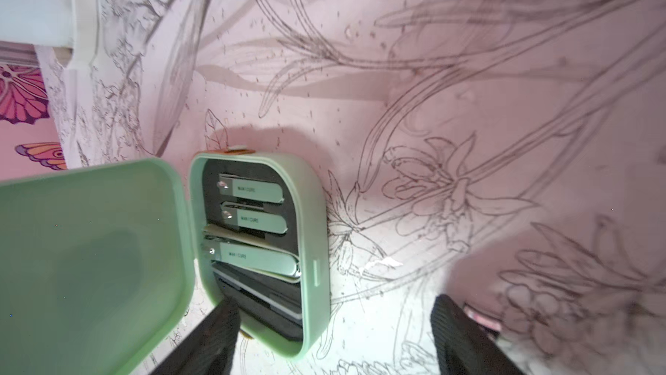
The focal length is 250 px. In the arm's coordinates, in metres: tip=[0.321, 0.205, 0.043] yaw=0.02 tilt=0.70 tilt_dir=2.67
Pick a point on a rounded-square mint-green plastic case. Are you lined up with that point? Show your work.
Rounded-square mint-green plastic case: pixel (312, 229)
Spot straight below the gripper: (374, 273)
Gap right in the image ≈ -0.026 m
Gap up in the image ≈ 0.020 m
Image right, in the arm's axes = (cos(yaw), sin(yaw)) = (cos(0.02), sin(0.02)) = (1.000, 0.020)
Image up, in the arm's axes = (-sin(yaw), cos(yaw)) = (-0.020, 1.000)
Move = gap right × image right + gap up × image up = -0.026 × (1.000, 0.020) + 0.020 × (-0.020, 1.000) = (-0.026, 0.019) m
Goal = tip + move = (0.321, 0.205) + (-0.026, 0.019) = (0.295, 0.224) m
Distance to move = √((-0.026)² + 0.019²) = 0.032 m
Lined up (within 0.02 m)? 0.032 ≥ 0.02, so no
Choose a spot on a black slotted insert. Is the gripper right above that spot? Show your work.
Black slotted insert: pixel (212, 171)
Spot straight below the gripper: (374, 273)
Gap right in the image ≈ -0.109 m
Gap up in the image ≈ 0.037 m
Image right, in the arm's axes = (cos(yaw), sin(yaw)) = (cos(0.02), sin(0.02)) = (1.000, 0.020)
Image up, in the arm's axes = (-sin(yaw), cos(yaw)) = (-0.020, 1.000)
Move = gap right × image right + gap up × image up = -0.109 × (1.000, 0.020) + 0.037 × (-0.020, 1.000) = (-0.110, 0.035) m
Goal = tip + move = (0.321, 0.205) + (-0.110, 0.035) = (0.211, 0.240) m
Distance to move = √((-0.110)² + 0.035²) = 0.115 m
Lined up (within 0.02 m)? 0.115 ≥ 0.02, so no
